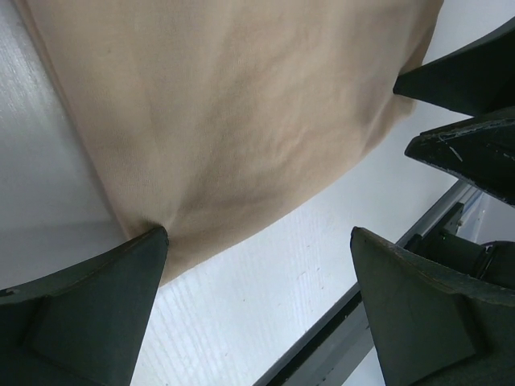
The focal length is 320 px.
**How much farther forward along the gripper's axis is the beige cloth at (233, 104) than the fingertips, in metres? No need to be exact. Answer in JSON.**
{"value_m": 0.05}

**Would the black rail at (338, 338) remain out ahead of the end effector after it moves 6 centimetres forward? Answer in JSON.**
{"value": false}

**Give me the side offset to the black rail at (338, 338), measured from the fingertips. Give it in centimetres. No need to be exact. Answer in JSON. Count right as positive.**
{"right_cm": 9}

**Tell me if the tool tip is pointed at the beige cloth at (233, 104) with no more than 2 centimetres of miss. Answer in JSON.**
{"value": false}

